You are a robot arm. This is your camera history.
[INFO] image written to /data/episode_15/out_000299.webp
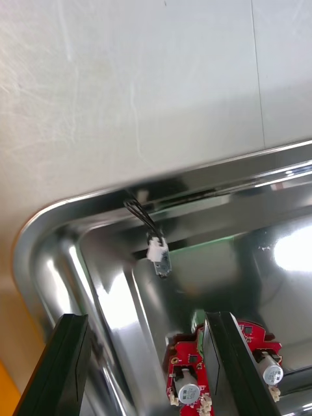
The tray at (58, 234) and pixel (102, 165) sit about 2 inches from each other.
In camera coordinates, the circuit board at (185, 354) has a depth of 7 inches.
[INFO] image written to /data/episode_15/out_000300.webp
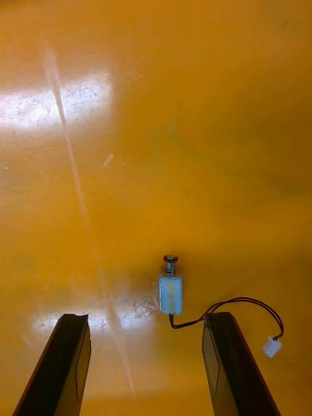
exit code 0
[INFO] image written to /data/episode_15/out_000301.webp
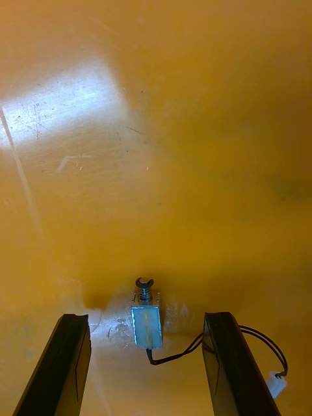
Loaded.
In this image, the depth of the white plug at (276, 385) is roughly 5 inches.
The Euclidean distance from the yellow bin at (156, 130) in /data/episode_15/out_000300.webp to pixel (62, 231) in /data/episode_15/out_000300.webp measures 3 inches.
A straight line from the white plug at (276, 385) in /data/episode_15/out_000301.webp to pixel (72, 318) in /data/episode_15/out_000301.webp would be 4 inches long.
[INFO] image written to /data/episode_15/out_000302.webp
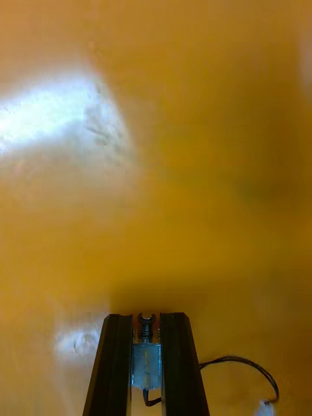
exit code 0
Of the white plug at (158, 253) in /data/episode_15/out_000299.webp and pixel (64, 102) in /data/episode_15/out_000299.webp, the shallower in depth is pixel (64, 102) in /data/episode_15/out_000299.webp.
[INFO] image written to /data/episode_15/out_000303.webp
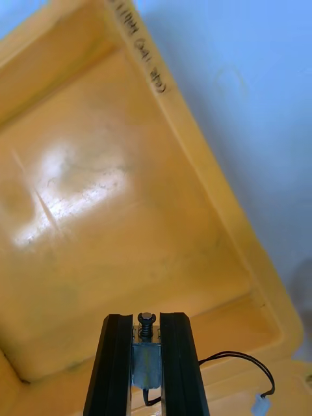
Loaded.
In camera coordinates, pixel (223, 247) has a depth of 10 inches.
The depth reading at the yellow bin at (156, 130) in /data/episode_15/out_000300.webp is 4 inches.
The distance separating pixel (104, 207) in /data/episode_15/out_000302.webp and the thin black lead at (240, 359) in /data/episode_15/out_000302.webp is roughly 4 inches.
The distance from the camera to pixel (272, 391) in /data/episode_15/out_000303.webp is 8 inches.
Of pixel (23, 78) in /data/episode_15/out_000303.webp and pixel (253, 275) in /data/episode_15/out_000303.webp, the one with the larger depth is pixel (23, 78) in /data/episode_15/out_000303.webp.
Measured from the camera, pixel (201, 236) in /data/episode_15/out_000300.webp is 5 inches away.
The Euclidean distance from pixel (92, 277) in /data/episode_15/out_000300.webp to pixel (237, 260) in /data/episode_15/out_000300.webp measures 3 inches.
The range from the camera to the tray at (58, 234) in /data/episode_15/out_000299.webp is 6 inches.
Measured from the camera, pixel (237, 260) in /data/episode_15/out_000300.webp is 5 inches away.
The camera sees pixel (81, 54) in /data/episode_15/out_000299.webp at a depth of 5 inches.
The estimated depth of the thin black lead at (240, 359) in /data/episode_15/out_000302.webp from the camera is 4 inches.
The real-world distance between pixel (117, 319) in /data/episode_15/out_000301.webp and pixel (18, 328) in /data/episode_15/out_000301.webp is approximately 2 inches.
